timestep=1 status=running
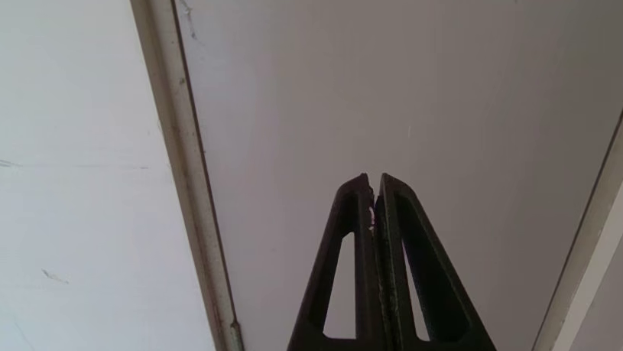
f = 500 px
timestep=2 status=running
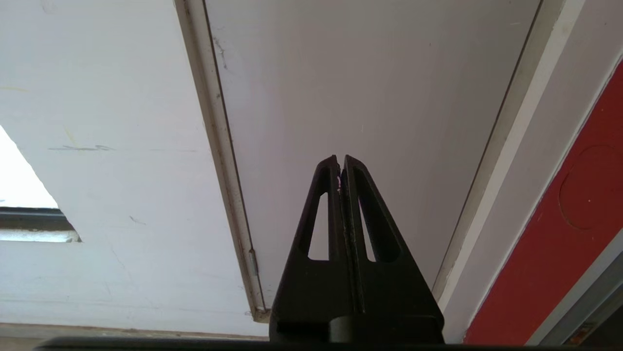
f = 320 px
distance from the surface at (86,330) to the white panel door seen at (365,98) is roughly 1294 mm
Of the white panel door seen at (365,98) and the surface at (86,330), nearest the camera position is the white panel door seen at (365,98).
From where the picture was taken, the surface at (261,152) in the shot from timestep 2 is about 648 mm away.
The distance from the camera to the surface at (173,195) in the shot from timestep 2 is 702 mm.
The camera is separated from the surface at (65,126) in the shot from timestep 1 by 612 mm.
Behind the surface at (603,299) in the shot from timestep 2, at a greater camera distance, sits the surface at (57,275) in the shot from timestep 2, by 429 mm.
